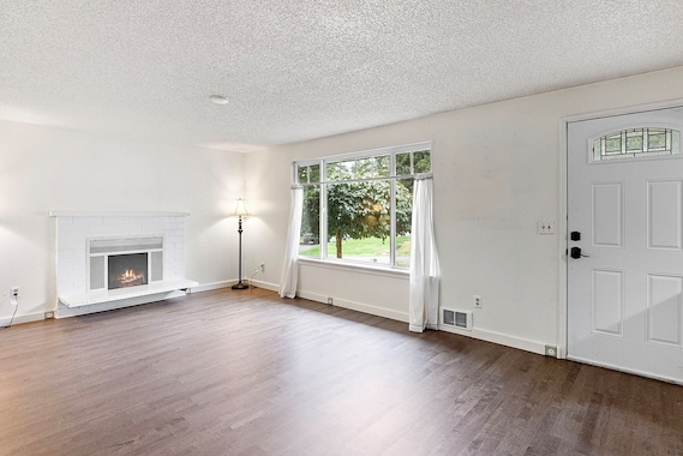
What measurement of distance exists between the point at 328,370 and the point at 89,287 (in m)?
3.86

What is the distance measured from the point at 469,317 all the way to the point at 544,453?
1912 mm

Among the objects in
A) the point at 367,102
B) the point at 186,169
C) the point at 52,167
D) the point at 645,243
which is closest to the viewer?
the point at 645,243

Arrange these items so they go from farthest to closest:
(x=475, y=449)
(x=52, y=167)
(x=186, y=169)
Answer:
(x=186, y=169) → (x=52, y=167) → (x=475, y=449)

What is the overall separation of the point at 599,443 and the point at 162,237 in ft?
18.7

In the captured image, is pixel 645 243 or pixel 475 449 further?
pixel 645 243

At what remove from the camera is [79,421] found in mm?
2293

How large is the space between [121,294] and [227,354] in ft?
8.18

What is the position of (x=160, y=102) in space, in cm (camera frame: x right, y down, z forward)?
(-182, -126, 363)

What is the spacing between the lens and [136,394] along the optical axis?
8.68 feet

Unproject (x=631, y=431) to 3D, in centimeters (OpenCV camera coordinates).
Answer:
(179, 125, 213)

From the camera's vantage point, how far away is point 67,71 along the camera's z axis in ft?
9.37

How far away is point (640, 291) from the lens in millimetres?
2869

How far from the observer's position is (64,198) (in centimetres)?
476

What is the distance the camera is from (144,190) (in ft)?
18.0

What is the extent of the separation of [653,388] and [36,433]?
4.27 metres

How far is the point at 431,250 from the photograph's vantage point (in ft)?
13.5

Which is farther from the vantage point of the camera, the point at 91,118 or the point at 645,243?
the point at 91,118

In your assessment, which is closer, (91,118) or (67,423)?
(67,423)

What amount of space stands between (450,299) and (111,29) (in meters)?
3.79

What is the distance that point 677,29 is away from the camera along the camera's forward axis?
7.14 feet

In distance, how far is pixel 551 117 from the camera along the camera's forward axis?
329cm

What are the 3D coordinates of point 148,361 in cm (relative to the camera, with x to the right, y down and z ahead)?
(-175, 121, 322)
